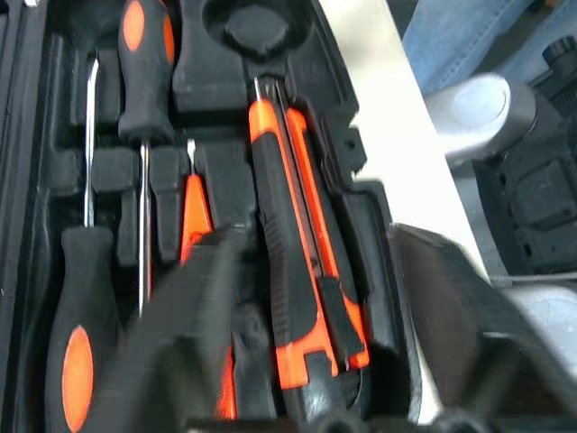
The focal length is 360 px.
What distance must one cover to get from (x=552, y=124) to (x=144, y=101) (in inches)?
12.65

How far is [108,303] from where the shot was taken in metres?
0.12

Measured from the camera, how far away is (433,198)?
0.588 feet

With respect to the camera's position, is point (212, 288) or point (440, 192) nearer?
point (212, 288)

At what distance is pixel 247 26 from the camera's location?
0.627ft

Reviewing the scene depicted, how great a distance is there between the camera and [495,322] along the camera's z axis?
0.207ft

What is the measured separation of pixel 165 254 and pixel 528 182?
30.2 cm

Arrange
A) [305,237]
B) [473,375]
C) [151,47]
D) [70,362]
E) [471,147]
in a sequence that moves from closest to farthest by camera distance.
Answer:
1. [473,375]
2. [70,362]
3. [305,237]
4. [151,47]
5. [471,147]

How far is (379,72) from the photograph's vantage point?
207 millimetres

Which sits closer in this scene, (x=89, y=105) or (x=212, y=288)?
(x=212, y=288)

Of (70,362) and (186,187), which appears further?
(186,187)

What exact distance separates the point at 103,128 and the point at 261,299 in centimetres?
10.7

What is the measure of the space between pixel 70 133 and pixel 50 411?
110 millimetres

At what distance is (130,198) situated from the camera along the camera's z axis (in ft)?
0.47

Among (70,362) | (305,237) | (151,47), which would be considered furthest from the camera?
(151,47)

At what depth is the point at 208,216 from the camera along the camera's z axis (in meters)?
0.14

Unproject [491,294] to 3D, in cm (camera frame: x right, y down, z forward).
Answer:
(3.9, 1.5, 6.8)

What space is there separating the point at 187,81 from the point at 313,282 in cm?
10.9

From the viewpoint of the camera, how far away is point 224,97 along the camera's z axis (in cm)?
16.9

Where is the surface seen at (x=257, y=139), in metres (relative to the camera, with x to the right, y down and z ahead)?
(-0.014, -0.035, 0.158)

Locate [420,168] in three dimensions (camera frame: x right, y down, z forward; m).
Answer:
(0.068, -0.026, 0.185)

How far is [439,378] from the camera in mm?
74

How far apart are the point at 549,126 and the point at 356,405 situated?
30.1 cm
